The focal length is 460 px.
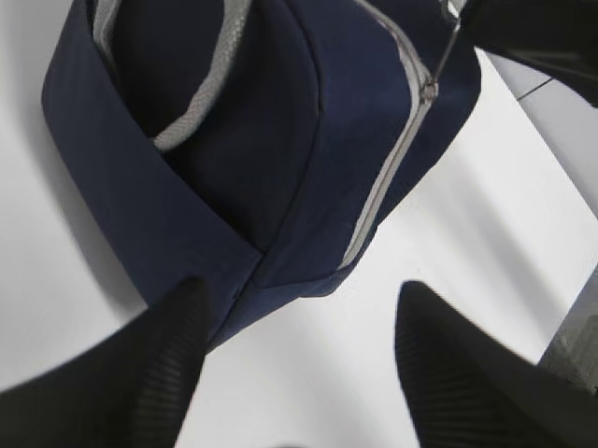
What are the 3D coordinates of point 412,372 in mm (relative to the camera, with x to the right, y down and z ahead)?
(27, 39, 108)

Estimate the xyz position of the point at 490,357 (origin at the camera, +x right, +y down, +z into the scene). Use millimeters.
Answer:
(34, 26, 82)

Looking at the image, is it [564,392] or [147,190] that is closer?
[564,392]

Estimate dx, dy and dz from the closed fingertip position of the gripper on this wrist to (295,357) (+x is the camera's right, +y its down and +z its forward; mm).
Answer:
(-5, 90, 257)

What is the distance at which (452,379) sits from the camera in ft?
0.282

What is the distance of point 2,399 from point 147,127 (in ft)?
0.664

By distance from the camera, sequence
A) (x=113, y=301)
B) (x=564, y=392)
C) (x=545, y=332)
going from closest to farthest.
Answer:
(x=564, y=392) < (x=113, y=301) < (x=545, y=332)

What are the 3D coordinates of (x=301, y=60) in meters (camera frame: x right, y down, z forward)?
(0.001, -0.056, 0.173)

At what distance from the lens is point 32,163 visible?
334 millimetres

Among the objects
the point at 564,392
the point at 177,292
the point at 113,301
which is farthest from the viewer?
the point at 113,301

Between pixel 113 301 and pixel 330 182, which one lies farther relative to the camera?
pixel 113 301

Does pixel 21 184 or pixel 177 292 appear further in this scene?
pixel 21 184

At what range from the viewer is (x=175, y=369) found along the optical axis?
0.308ft

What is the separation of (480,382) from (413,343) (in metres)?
0.034

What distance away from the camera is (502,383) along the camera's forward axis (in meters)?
0.073

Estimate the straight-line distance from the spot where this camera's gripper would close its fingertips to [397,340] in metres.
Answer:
0.024

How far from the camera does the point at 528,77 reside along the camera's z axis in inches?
29.30

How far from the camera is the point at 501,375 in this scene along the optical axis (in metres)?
0.075

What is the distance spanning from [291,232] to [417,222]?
1.124 feet

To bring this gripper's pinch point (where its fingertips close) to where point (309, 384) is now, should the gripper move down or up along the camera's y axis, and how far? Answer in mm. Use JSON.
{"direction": "down", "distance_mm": 111}

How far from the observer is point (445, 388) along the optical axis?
89mm

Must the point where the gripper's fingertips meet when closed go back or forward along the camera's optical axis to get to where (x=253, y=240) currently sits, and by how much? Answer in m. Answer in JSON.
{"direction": "forward", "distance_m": 0.095}

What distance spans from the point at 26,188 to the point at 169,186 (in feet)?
0.508

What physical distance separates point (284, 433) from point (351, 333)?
0.105m

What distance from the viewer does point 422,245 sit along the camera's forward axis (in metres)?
0.508

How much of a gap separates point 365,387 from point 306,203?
10.36 inches

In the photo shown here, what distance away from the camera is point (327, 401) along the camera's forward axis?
375 mm
